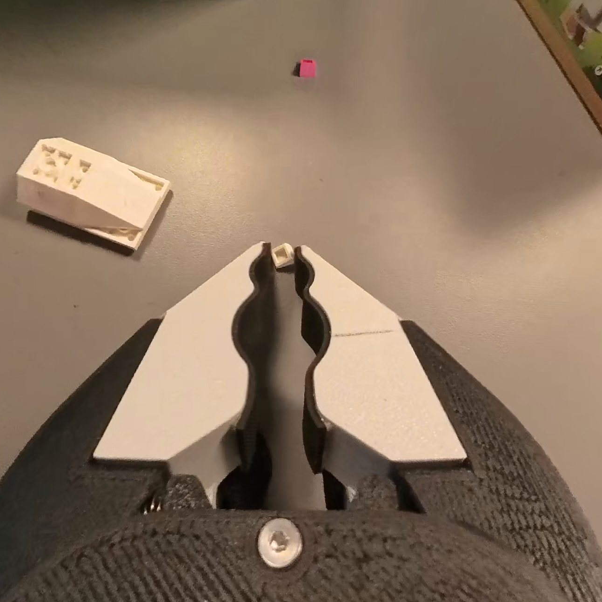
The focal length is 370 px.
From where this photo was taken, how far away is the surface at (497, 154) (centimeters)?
Somewhere near 18.2 centimeters.
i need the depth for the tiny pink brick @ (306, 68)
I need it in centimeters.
Roughly 17.5 centimeters.
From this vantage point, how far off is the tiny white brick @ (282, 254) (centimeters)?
It's about 15.4 centimeters away.
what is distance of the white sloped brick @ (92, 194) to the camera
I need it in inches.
Depth: 5.3 inches.
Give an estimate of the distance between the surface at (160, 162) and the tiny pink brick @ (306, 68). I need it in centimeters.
roughly 8.4 centimeters
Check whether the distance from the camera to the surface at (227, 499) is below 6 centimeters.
No.
